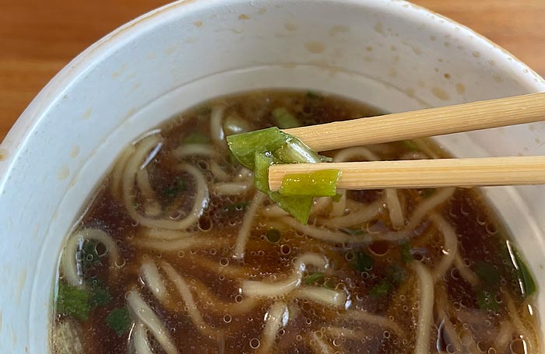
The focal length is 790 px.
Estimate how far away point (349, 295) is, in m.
0.183
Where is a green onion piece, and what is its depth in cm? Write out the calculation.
Pixel: (255, 144)
Opposite edges: (232, 151), (288, 135)
Apparent span = √((288 - 232)² + (151 - 135)²) = 58 px
Real span ≈ 1.2 cm
Distance from the camera = focal length × real span / apparent span = 790 × 1.2 / 58 = 16.3 cm
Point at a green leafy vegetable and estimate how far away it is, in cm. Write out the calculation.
Pixel: (271, 154)
Opposite edges: (249, 132), (310, 211)
Apparent span = √((310 - 249)² + (211 - 132)²) = 100 px
Real span ≈ 2.0 cm
Distance from the camera = focal length × real span / apparent span = 790 × 2.0 / 100 = 15.8 cm
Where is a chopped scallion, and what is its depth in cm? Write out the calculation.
Pixel: (524, 275)
Opposite edges: (513, 247), (530, 294)
Apparent span = √((530 - 513)² + (294 - 247)²) = 50 px
Real span ≈ 1.2 cm
Distance from the camera = focal length × real span / apparent span = 790 × 1.2 / 50 = 19.0 cm
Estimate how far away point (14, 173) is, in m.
0.152
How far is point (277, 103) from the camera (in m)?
0.200
